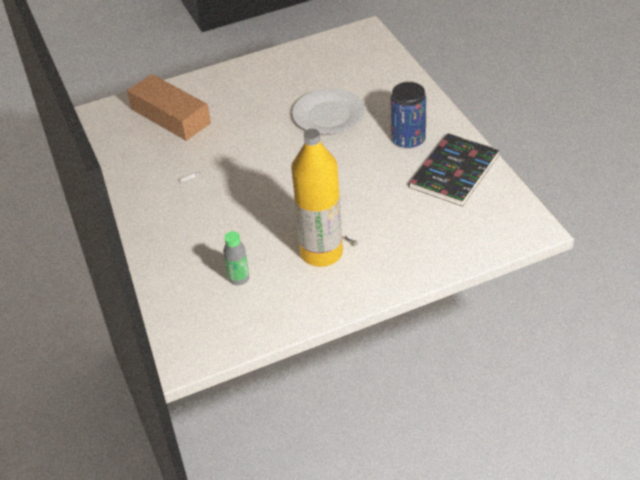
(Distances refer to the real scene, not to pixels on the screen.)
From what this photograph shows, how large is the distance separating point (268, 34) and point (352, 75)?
182.6 centimetres

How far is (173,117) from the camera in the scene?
2388mm

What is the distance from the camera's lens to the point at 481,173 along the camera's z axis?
7.390 feet

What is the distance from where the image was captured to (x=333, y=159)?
1.964 metres

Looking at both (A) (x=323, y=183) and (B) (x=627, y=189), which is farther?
(B) (x=627, y=189)

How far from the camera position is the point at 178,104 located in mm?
2415

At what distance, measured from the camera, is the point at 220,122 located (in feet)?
8.051

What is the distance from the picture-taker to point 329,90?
249.2cm

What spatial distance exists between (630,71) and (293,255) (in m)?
2.319

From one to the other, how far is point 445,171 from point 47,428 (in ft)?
4.744

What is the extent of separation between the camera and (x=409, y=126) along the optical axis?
2296 millimetres

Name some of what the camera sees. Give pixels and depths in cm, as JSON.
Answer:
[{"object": "bottle", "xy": [317, 202], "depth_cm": 198.2}, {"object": "jar", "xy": [408, 114], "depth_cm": 227.2}]

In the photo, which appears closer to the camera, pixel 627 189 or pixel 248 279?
pixel 248 279

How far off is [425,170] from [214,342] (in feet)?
2.027

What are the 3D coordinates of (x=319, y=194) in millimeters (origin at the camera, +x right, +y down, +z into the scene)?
(-1, -85, 1969)

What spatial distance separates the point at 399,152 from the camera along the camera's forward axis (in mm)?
2341

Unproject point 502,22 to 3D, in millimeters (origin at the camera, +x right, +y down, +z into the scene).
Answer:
(741, -883, 4259)

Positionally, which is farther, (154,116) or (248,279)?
(154,116)
